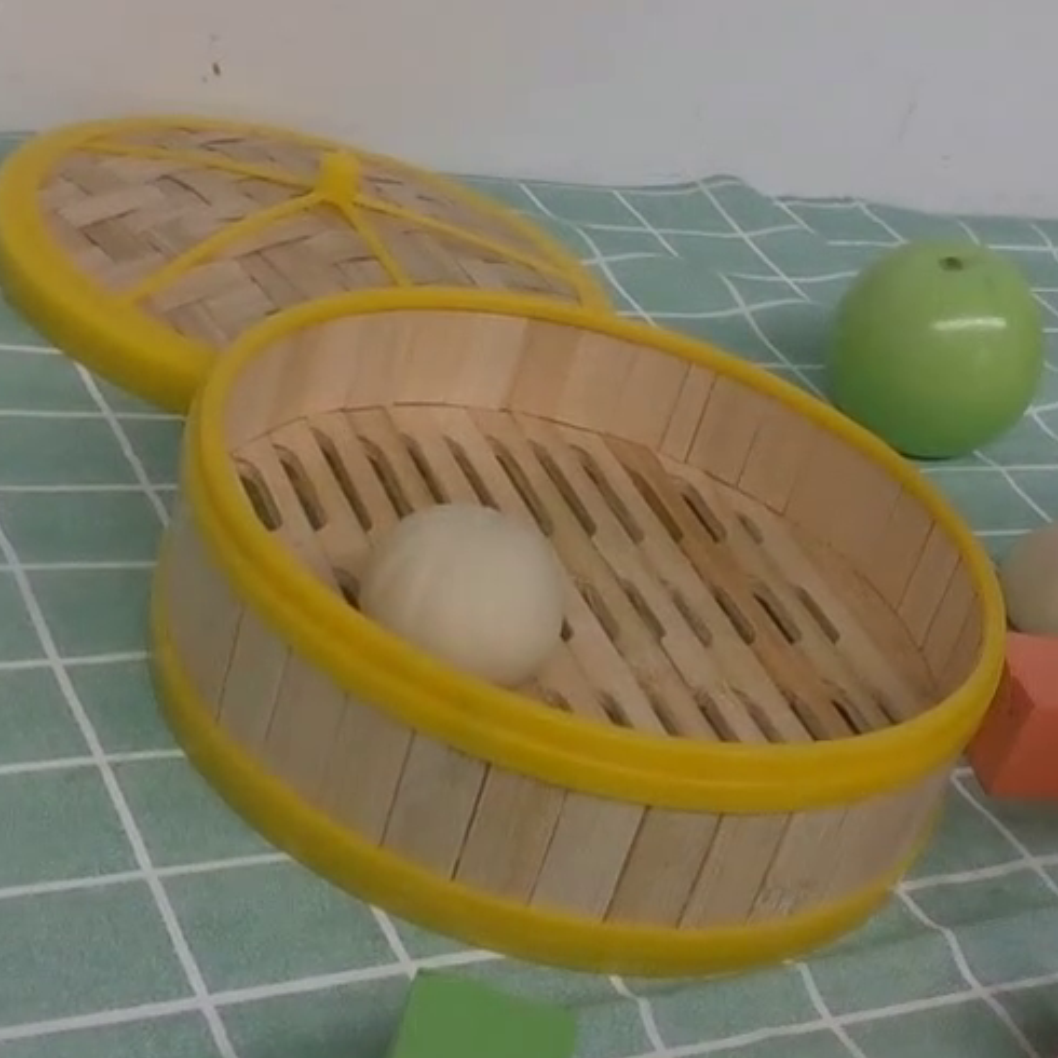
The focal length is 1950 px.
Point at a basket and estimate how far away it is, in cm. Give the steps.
Location: (650, 817)
Edge pixels: (180, 515), (957, 759)
Size in the image = √((957 - 180)² + (759 - 515)²) = 814 px
Actual size ≈ 19.4 cm
Distance = focal length × actual size / size in the image = 1950 × 19.4 / 814 = 46.5 cm
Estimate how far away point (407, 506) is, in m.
0.545
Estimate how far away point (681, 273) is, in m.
0.820
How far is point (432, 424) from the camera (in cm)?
58.9
